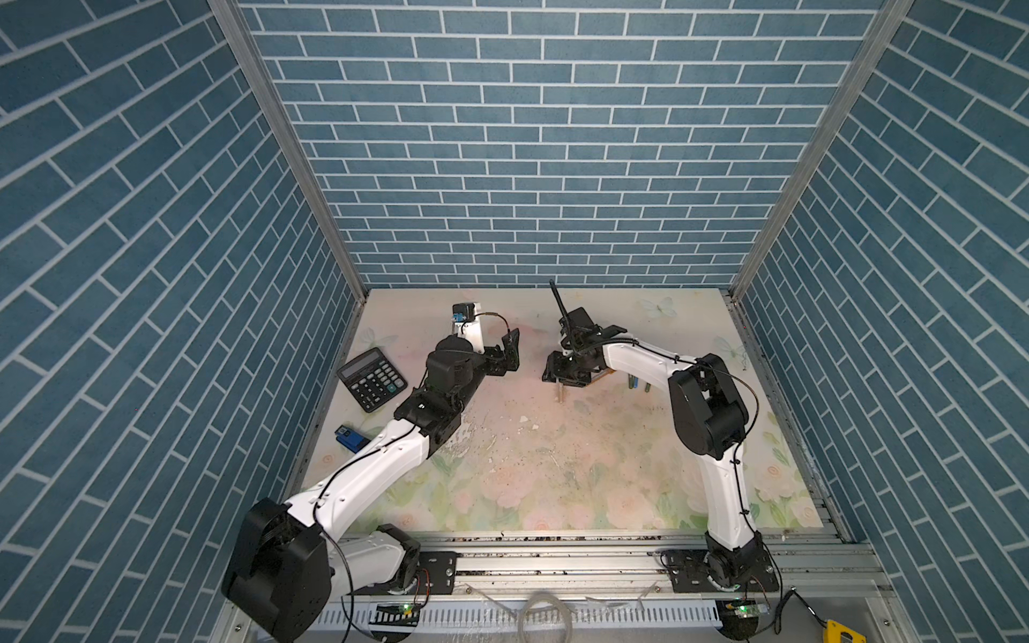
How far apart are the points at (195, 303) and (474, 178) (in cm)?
62.0
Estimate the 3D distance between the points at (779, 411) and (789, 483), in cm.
20.7
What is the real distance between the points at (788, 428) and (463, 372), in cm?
86.1
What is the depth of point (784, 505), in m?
0.840
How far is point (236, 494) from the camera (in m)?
0.745
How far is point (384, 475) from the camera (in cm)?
50.1
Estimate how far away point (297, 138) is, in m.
0.897
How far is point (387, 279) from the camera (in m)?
1.238
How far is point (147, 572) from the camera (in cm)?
57.3
